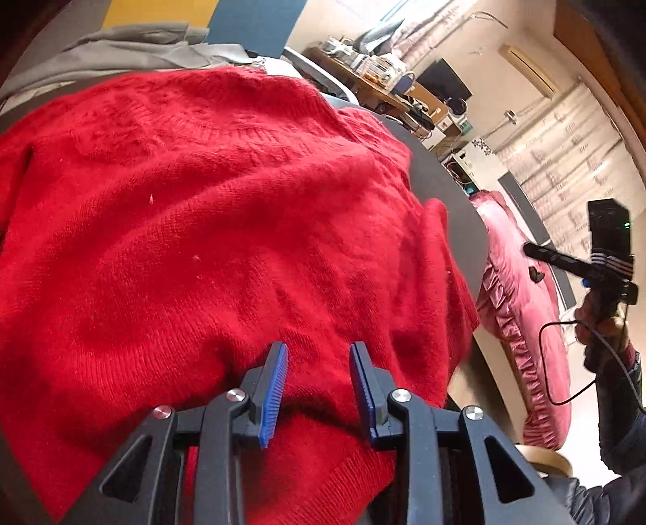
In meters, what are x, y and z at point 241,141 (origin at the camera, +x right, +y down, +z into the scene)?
(-0.064, -0.119, 0.179)

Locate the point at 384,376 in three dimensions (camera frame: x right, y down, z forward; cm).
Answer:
(2.7, 3.8, 9.2)

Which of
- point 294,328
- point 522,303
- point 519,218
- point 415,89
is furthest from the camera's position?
point 519,218

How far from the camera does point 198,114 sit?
7.05 inches

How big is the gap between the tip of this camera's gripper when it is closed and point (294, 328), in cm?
1.6

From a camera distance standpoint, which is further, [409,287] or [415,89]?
[415,89]

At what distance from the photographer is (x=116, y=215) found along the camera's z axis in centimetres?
10.1

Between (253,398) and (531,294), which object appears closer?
(253,398)

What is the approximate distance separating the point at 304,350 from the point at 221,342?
4.5 centimetres

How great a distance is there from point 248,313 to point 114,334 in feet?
0.233

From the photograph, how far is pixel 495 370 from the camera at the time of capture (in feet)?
3.598

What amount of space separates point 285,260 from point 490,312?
4.050 feet

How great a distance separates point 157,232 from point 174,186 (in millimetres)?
37

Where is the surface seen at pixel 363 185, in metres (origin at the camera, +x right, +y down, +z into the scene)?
(0.051, -0.106, 0.257)

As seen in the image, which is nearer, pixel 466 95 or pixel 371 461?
pixel 371 461

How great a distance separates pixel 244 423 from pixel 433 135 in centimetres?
259.4

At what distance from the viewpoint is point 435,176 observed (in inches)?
23.31

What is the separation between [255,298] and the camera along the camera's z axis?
0.131 m

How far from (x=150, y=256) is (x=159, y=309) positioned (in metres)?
0.028

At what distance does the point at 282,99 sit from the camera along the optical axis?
24.8 centimetres

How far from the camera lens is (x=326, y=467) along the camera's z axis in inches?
4.11

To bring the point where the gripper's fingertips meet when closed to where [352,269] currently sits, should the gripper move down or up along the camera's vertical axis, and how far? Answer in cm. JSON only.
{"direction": "up", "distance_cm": 4.4}

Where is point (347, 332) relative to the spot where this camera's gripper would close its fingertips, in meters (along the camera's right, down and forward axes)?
(0.019, -0.002, 0.025)

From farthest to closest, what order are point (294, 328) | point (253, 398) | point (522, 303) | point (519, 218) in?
1. point (519, 218)
2. point (522, 303)
3. point (294, 328)
4. point (253, 398)

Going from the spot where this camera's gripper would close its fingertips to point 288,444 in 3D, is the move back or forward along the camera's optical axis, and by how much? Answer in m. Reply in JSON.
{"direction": "back", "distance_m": 0.028}

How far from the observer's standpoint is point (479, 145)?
2.157m

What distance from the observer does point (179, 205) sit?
0.124 m
